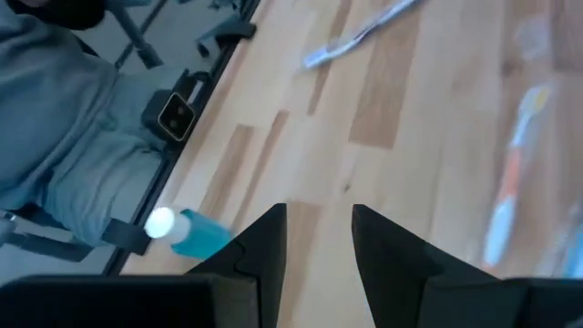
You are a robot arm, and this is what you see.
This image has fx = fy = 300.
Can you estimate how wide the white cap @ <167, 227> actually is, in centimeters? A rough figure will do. Approx. 2 cm.
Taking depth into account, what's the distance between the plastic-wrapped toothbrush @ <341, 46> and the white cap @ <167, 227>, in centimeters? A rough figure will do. Approx. 28 cm.
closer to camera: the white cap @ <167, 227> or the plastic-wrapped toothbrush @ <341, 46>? The white cap.
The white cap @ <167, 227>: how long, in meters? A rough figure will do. Approx. 0.03 m.
